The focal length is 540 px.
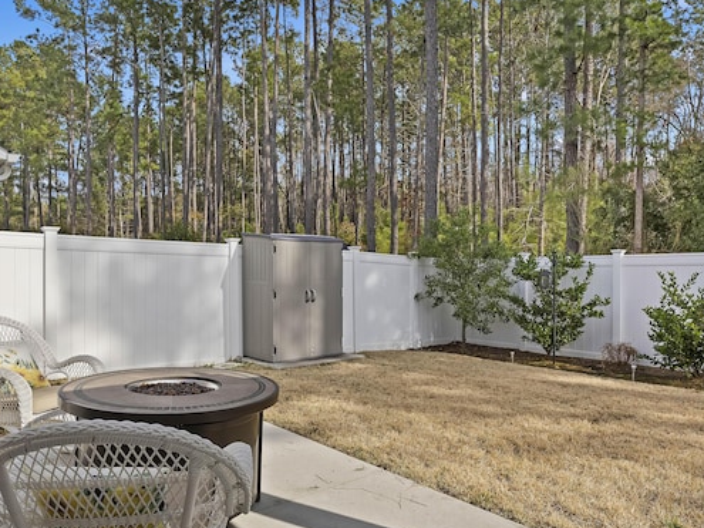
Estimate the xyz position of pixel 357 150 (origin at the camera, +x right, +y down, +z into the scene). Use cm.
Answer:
(28, -628, 2976)

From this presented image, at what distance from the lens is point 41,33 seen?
2112 cm

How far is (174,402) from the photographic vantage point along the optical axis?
2.28 meters

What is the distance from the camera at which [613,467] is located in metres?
3.32

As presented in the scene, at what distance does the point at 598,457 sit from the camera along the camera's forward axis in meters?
3.50

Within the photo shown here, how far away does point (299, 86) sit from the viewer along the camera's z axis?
2535 centimetres

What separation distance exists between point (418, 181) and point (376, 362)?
758 inches

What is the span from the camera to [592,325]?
7.71 meters

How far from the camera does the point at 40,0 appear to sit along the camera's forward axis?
66.7 ft

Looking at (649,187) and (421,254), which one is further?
(649,187)

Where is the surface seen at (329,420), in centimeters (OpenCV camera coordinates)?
(-18, 125, 424)

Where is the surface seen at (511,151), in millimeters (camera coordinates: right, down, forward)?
(7379, -5228, 25560)

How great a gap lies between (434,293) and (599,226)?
7.38m

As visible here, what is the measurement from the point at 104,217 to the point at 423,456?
124 feet

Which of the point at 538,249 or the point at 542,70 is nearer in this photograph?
the point at 542,70

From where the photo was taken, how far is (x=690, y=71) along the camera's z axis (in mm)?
18484

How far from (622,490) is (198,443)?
261 cm

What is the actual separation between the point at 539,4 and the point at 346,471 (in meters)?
10.2

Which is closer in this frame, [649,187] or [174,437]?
[174,437]

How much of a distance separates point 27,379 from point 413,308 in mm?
6011

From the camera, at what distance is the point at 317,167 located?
809 inches

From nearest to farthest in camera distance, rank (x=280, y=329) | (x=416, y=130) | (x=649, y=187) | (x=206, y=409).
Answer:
(x=206, y=409), (x=280, y=329), (x=649, y=187), (x=416, y=130)

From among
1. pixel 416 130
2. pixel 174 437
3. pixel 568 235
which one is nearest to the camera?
pixel 174 437
